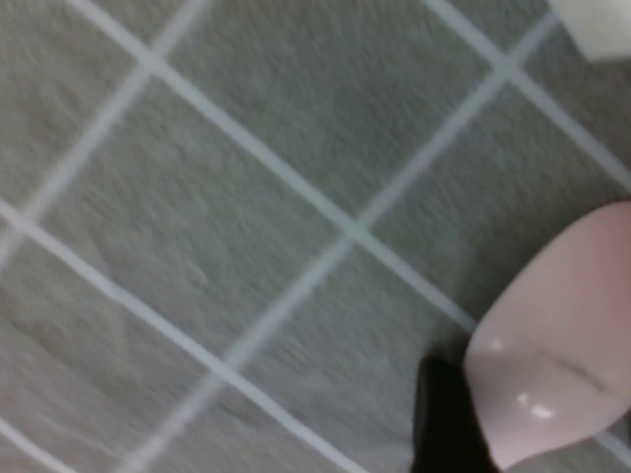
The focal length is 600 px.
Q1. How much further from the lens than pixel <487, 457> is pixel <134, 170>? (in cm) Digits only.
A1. 2.4

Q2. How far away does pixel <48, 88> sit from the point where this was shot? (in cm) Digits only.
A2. 10.5

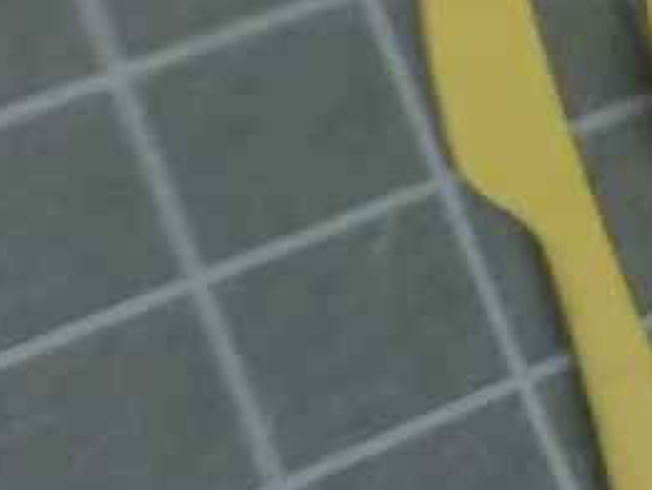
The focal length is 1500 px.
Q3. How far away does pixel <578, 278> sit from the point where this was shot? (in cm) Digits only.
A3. 27.8

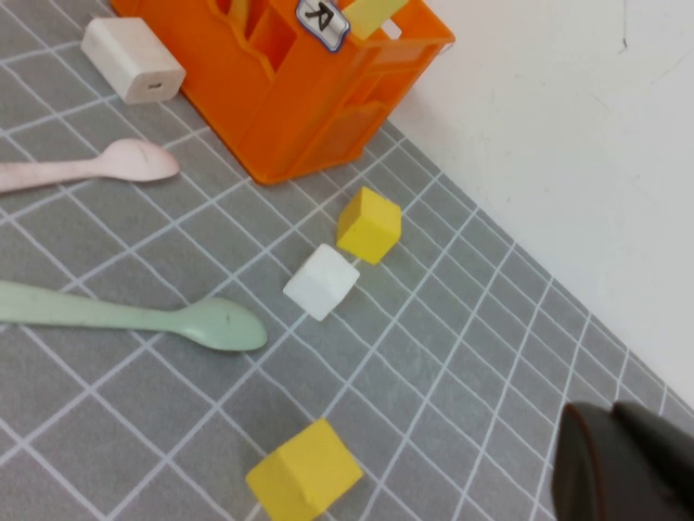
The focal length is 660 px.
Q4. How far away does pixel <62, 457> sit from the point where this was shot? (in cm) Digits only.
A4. 28.7

